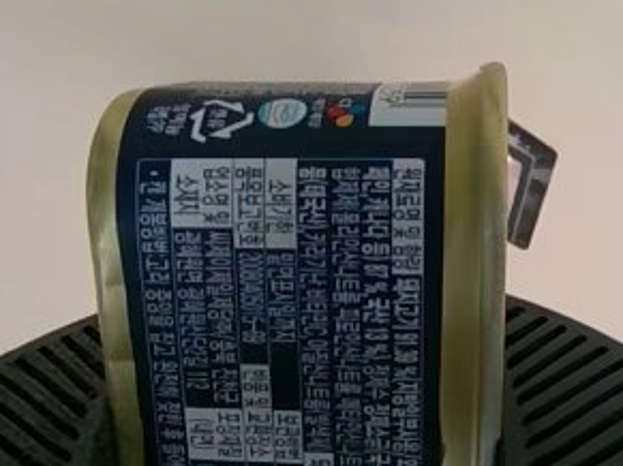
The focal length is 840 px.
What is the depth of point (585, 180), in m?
0.373
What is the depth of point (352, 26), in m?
0.305
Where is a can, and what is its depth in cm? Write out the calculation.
Position in the image: (298, 240)
Edges: (110, 404), (499, 404)
Size in pixels = 499 - 110 = 389 px
Physical size: about 4.8 cm
Distance = focal length * physical size / size in pixels = 840 * 4.8 / 389 = 10.4 cm
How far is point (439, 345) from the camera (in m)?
0.096
